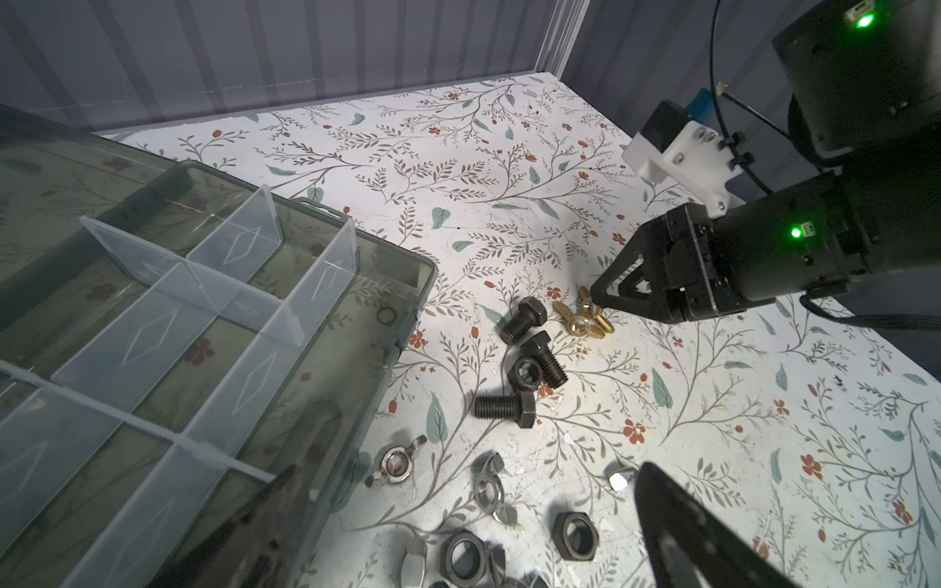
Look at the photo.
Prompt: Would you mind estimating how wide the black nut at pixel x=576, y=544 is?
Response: roughly 1.1in

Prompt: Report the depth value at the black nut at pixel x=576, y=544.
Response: roughly 7.9in

